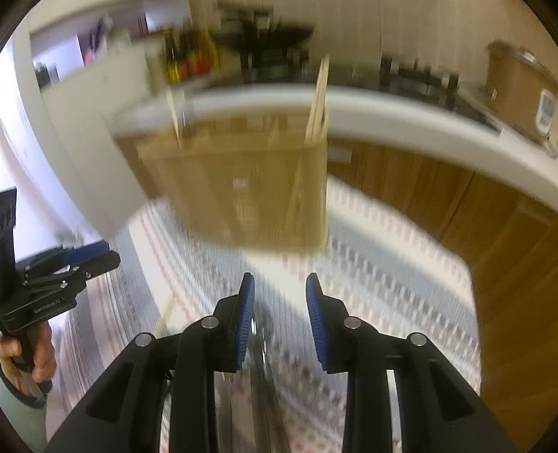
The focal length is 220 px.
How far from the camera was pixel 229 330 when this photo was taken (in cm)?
7.7

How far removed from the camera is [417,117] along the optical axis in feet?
0.83

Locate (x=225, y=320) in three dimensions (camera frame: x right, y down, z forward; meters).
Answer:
(-0.022, 0.038, 0.082)

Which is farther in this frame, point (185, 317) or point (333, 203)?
point (333, 203)

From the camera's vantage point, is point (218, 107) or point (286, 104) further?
point (218, 107)

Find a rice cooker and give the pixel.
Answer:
(517, 87)

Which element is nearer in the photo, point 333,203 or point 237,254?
point 237,254

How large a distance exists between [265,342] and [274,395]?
55 millimetres

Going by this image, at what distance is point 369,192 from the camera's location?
39.6 cm

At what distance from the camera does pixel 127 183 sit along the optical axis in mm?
699

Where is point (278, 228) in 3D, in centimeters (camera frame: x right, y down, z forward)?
(-0.1, 0.2, 22.6)

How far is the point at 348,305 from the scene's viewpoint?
0.21 meters

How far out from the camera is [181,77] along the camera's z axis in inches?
25.73

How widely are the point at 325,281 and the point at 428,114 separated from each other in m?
0.31

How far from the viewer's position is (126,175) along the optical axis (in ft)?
2.24

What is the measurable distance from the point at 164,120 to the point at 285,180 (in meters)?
0.44

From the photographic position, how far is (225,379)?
17.2 cm

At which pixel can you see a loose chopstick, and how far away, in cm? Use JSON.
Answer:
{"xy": [167, 314], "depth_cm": 22.5}

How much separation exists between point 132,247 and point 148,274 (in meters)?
0.07
